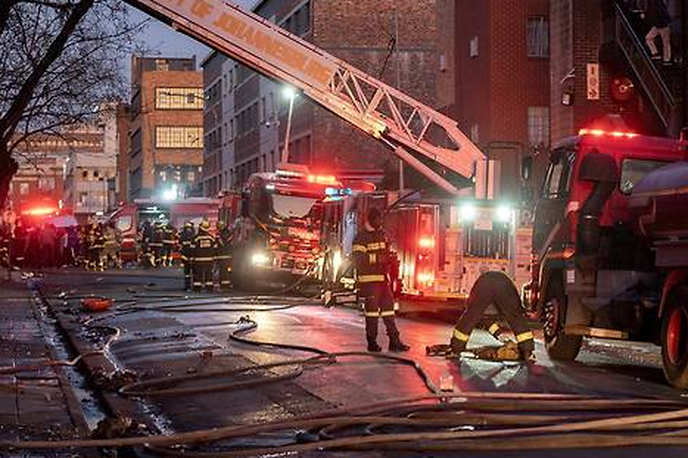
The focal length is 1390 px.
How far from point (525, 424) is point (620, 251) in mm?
6388

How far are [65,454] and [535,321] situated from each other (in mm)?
15475

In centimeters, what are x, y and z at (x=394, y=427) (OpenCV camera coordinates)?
(37, 148, 1038)

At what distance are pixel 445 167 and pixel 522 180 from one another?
9931mm

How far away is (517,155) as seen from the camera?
30422 mm

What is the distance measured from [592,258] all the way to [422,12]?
5170 centimetres

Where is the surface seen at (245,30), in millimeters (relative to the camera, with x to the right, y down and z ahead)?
(-1883, -3793, 26546)

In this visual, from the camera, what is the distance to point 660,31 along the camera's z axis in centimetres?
3329

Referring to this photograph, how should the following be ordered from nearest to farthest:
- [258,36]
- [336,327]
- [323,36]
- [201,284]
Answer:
[336,327] < [258,36] < [201,284] < [323,36]

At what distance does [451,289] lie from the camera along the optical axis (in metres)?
25.0

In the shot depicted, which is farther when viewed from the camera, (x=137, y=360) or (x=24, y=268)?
(x=24, y=268)

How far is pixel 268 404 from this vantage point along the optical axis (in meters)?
12.7

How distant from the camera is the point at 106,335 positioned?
21.6m

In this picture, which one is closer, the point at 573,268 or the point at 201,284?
the point at 573,268

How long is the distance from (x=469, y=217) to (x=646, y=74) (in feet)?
35.2

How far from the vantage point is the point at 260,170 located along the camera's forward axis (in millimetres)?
75141

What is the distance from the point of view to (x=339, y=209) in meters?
32.4

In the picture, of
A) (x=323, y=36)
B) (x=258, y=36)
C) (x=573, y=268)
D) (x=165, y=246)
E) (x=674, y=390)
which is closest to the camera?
(x=674, y=390)

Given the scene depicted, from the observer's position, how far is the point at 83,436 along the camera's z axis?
10.5m

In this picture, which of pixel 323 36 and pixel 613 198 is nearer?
pixel 613 198

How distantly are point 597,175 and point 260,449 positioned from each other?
8.09m

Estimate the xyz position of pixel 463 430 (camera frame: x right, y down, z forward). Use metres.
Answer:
(0.85, 1.45, 9.98)

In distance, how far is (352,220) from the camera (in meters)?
30.8
